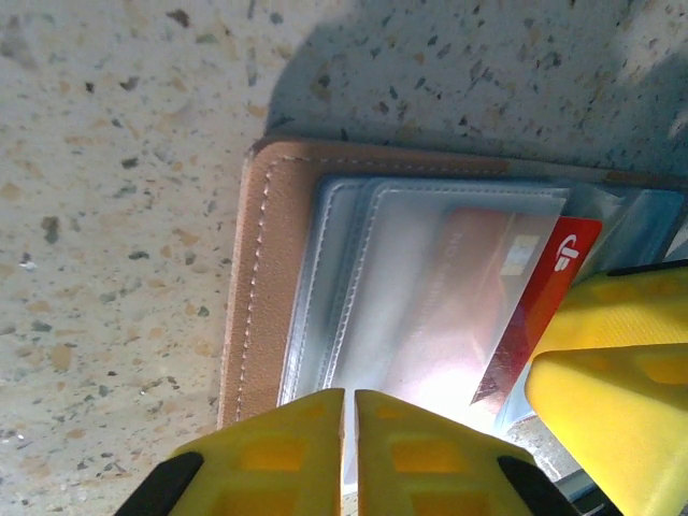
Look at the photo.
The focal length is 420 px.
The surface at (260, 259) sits 7.8 cm from the camera.
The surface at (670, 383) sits 8.9 cm from the camera.
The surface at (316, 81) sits 6.8 cm from the camera.
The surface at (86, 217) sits 6.3 cm from the camera.
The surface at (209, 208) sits 7.1 cm from the camera.
